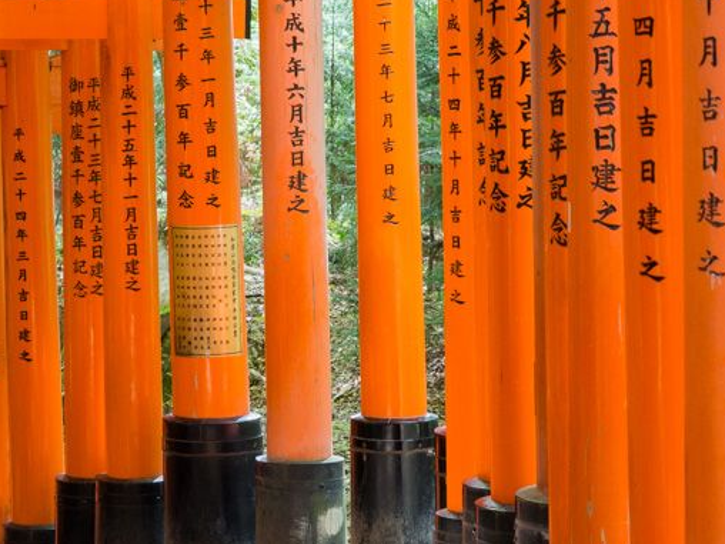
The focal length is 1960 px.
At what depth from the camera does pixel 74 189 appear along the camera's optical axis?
1251 centimetres

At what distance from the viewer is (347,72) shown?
64.4 ft

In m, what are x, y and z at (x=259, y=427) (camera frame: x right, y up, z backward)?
(-0.57, -0.86, -10.77)

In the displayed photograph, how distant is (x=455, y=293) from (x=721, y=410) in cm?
489

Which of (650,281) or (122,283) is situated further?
(122,283)

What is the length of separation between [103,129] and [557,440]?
252 inches

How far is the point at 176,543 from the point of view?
10.8 metres

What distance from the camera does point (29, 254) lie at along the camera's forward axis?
12.9m

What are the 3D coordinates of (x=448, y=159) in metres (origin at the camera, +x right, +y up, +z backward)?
(0.40, 0.52, -9.15)

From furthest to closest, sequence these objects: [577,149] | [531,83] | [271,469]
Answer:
[271,469], [531,83], [577,149]

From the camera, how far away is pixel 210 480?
10.7 metres

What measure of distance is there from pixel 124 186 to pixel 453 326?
3.35 meters

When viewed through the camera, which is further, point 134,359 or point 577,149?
point 134,359

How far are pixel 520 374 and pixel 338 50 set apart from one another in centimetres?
1325

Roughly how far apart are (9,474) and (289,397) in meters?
4.26

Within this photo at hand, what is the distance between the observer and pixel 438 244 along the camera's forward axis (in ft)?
62.5

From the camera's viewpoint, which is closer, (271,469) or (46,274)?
(271,469)

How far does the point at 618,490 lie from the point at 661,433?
708mm

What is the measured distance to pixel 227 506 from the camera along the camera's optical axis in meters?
10.8

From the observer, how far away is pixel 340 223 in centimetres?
1884

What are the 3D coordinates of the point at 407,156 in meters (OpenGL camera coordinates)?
(0.23, 0.60, -10.20)

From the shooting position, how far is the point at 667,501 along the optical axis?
466 cm

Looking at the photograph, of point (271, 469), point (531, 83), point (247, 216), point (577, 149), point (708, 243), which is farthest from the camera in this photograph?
point (247, 216)
